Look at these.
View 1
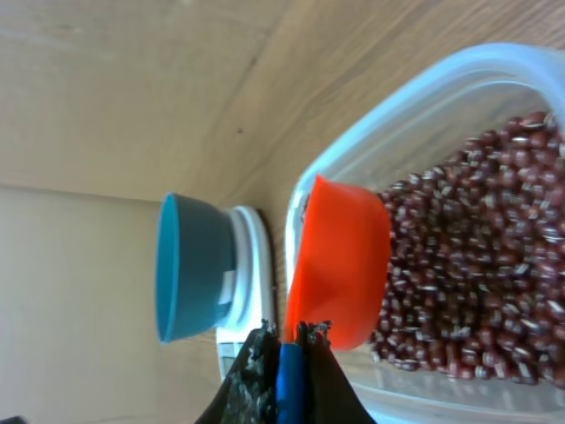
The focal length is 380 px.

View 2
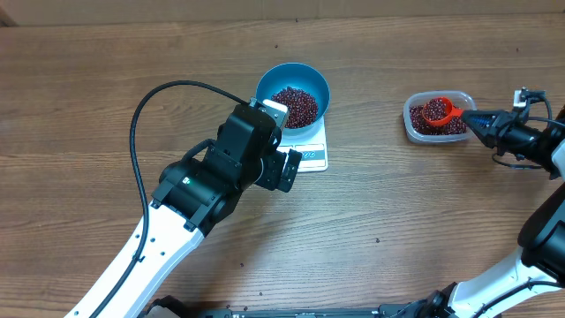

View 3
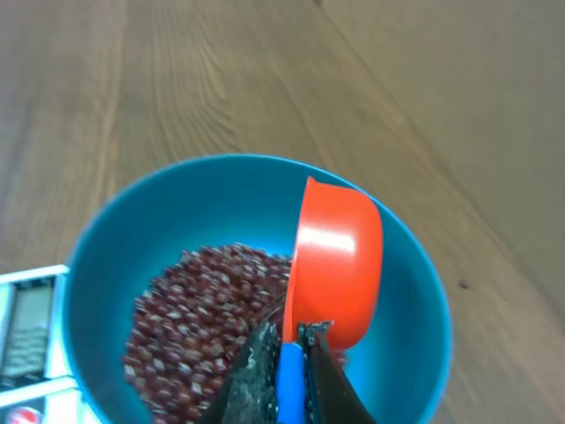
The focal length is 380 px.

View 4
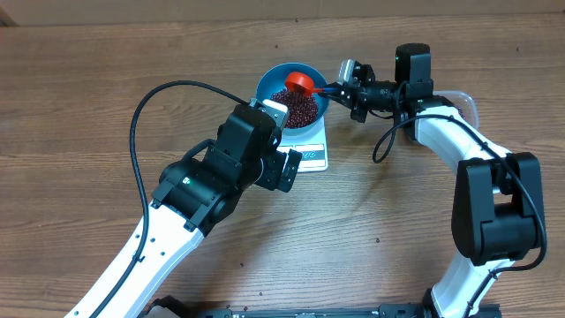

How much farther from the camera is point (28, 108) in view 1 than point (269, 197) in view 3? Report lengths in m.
0.42

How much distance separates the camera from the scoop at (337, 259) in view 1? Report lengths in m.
0.12

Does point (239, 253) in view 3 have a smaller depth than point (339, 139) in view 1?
no

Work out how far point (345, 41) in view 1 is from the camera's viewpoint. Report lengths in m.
0.32

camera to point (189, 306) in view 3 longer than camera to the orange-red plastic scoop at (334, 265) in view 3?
yes

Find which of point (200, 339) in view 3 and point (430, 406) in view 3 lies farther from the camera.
point (200, 339) in view 3

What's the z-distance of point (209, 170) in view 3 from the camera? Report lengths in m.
0.22

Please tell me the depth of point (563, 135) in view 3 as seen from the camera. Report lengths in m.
0.33

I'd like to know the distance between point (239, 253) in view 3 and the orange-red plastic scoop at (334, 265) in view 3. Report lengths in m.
0.13

